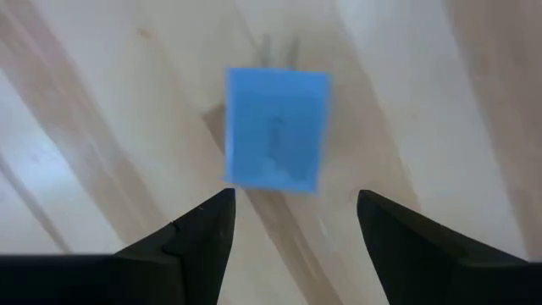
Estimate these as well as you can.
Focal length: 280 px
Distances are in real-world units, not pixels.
Tell me the distance between the spot at pixel x=434, y=100 and the spot at pixel x=96, y=216. Answer: roughly 0.209 metres
Distance of the spot at pixel x=126, y=81 from the lens? Answer: roughly 0.150 metres
Need depth of the spot at pixel x=434, y=100 from the camera. Answer: roughly 0.139 metres
For this image, is the spot at pixel x=441, y=260 less than 0.03 metres away from the camera? Answer: nope
